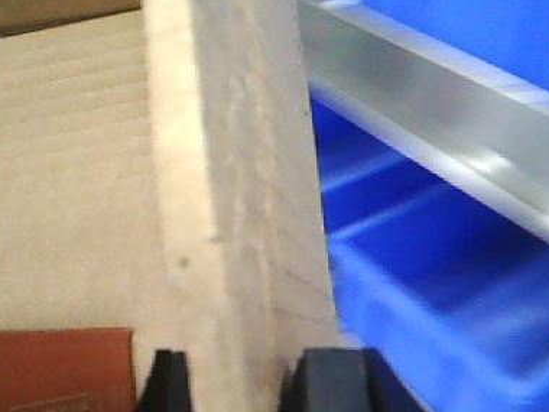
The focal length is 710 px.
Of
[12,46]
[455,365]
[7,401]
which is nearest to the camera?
[7,401]

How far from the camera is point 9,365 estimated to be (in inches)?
9.60

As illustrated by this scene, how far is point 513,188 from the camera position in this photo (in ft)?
1.874

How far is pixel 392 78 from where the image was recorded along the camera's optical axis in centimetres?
64.9

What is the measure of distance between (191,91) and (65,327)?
20.5cm

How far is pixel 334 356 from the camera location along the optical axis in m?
0.102

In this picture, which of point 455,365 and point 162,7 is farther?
point 455,365

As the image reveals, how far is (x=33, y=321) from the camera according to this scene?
0.915ft

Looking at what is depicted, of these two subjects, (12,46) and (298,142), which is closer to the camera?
(298,142)

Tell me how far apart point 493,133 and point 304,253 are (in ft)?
1.516

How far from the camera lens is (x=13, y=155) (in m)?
0.299

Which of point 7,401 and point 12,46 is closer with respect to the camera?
point 7,401

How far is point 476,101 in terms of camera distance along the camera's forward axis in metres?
0.571

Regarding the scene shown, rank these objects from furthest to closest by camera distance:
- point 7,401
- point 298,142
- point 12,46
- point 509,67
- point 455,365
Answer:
point 455,365
point 509,67
point 12,46
point 7,401
point 298,142

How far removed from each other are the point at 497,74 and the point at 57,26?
14.56 inches

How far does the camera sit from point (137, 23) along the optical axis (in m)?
0.298

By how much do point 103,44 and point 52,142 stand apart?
4.6 centimetres

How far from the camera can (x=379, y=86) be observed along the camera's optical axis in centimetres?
67.0

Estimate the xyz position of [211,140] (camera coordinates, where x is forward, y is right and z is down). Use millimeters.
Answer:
(94, -8, -9)

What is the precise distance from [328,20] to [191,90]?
2.058 ft

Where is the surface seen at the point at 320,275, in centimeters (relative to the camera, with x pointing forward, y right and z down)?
(16.8, 1.1, 1.6)

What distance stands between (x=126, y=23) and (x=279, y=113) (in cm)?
17.6

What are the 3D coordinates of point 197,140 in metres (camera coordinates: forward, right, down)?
(0.090, -0.010, -0.008)
